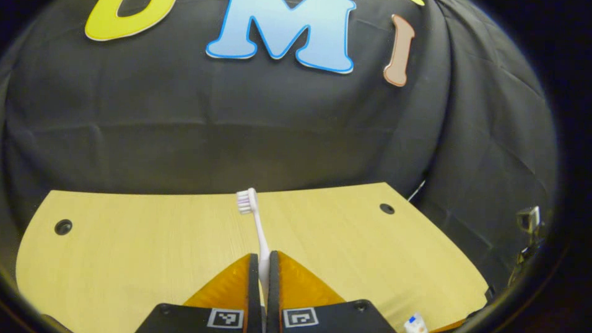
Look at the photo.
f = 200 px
**What's the camera depth reading for point x=213, y=104, in cm?**
44.6 centimetres

**Point x=164, y=160 is less than 30 centimetres from camera, true? Yes or no?**
no

**Along the viewing direction, how far away is point x=191, y=91, in cm?**
41.0 centimetres

**Looking at this photo, what's the depth of point x=208, y=96, in cm?**
43.2 centimetres

